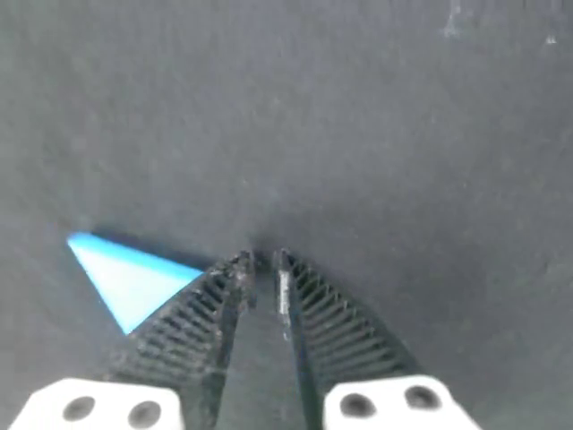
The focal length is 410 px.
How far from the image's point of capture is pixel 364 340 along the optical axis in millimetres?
91

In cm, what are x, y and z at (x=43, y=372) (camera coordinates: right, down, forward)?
(-7.7, 5.3, 13.2)

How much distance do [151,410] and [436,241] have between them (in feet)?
0.297

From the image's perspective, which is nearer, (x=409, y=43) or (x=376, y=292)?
(x=409, y=43)

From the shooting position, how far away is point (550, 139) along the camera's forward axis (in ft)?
0.377

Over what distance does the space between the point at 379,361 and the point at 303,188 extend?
0.168 feet

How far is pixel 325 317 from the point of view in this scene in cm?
9.8

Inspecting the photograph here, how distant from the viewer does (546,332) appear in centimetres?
13.6

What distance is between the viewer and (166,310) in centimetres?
9.7

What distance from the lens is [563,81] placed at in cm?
11.0

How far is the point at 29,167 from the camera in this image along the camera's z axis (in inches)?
4.39

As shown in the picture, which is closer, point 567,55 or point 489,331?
point 567,55

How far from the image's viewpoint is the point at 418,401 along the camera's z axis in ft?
0.247

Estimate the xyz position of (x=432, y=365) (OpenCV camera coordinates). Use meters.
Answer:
(0.051, 0.053, 0.138)

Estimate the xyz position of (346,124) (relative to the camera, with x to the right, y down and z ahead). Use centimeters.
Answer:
(1.8, -2.3, 11.2)

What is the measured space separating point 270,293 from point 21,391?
8.9cm

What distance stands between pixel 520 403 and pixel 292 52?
14.3 centimetres

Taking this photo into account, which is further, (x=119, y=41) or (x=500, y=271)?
(x=500, y=271)

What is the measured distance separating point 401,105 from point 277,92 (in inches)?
1.32

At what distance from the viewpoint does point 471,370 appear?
13.9 centimetres

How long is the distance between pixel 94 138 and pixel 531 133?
0.120m
